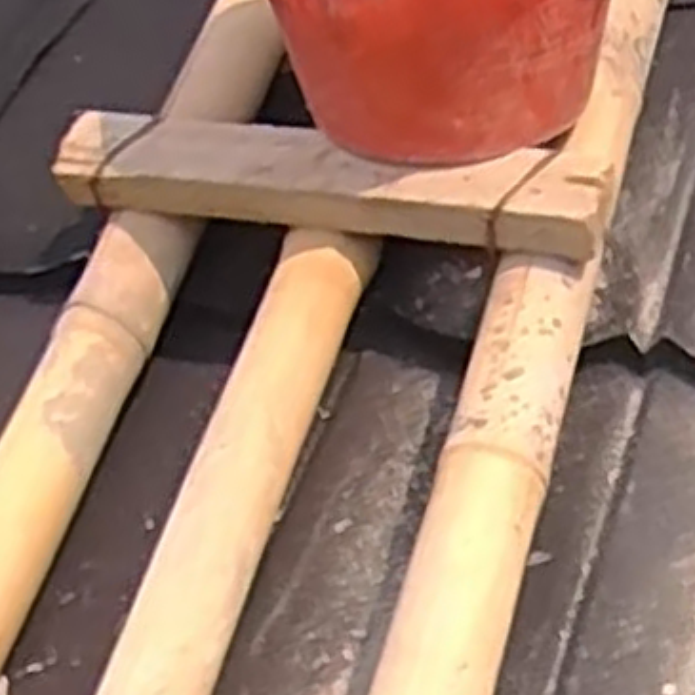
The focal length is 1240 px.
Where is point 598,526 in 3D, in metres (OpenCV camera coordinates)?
(0.149, 0.107, 0.724)

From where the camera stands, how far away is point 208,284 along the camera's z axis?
0.894 meters

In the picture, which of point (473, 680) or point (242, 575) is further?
point (242, 575)

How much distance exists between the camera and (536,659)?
0.670m

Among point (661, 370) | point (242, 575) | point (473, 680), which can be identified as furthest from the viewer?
point (661, 370)

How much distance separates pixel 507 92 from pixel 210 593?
33.2cm

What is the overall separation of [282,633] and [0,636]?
0.159 m

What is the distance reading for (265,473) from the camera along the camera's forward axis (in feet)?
2.367

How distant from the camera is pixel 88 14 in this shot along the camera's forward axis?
113.0cm

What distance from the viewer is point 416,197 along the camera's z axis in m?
0.768

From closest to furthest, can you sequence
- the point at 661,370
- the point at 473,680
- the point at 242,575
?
the point at 473,680 < the point at 242,575 < the point at 661,370

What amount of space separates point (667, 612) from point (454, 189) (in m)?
0.285

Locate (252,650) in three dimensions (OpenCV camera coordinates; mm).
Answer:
(-55, 176, 721)

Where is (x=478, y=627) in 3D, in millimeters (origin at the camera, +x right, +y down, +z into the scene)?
(66, 143, 621)

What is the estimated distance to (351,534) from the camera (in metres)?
0.763

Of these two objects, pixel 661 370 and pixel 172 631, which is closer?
pixel 172 631

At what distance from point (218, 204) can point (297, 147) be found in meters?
0.063

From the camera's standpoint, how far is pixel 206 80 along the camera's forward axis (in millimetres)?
899

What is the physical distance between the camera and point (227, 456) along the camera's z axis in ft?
2.371

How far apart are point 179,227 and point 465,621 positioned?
0.383 m

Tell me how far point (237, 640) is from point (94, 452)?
0.152 metres

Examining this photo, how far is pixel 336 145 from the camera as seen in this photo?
0.795m

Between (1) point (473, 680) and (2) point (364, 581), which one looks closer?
(1) point (473, 680)
